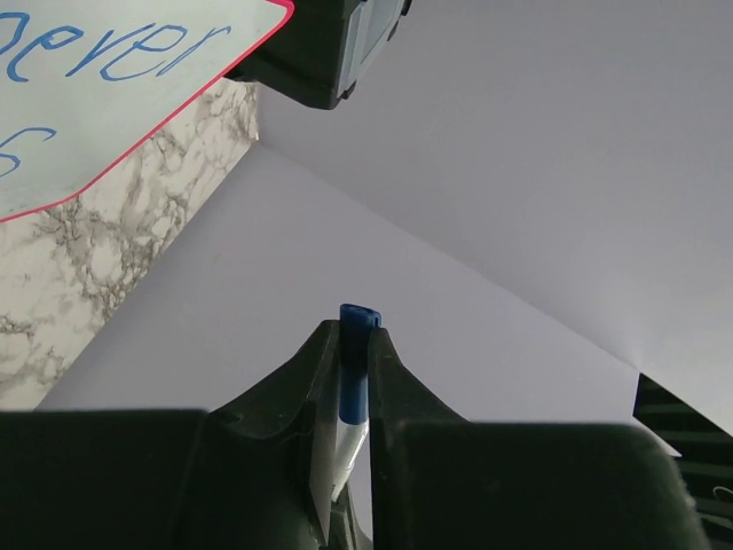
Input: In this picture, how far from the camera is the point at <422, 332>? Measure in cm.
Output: Roughly 87.6 centimeters.
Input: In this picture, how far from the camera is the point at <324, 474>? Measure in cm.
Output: Roughly 11.3 centimeters.
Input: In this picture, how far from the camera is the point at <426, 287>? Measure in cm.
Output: Roughly 90.9 centimeters.
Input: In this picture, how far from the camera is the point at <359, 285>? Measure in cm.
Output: Roughly 87.9 centimeters.
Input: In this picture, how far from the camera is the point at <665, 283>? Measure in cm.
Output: Roughly 70.4 centimeters.
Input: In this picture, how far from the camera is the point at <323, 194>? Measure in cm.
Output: Roughly 92.3 centimeters.
